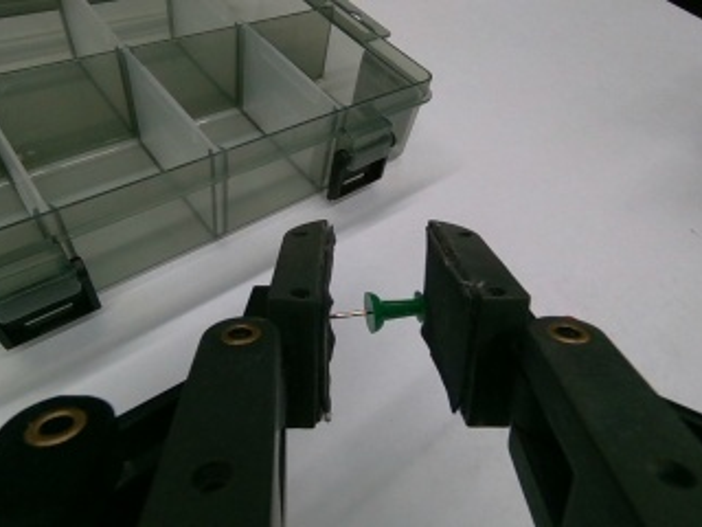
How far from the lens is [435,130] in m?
0.241

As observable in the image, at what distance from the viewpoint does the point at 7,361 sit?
13.5 cm

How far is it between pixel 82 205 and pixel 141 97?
6.7 centimetres

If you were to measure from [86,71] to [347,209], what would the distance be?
106 millimetres

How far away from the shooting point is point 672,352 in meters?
0.185

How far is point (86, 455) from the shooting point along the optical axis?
0.175ft

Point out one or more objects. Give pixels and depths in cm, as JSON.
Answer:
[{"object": "organizer box", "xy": [156, 143], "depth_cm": 18.0}]

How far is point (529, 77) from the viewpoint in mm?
292

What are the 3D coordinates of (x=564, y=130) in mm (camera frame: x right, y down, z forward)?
(119, -74, 265)

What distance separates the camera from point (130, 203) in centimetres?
13.1

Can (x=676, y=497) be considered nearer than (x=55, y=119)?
Yes

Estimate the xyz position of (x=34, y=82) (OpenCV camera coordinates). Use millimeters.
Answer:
(-104, -60, 155)

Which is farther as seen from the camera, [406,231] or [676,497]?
[406,231]

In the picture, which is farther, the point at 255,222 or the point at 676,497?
the point at 255,222

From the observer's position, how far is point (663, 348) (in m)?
0.185

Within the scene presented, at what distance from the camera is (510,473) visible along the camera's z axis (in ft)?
0.471

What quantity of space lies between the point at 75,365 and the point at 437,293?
11.1 cm

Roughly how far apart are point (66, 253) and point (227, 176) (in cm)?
5.0
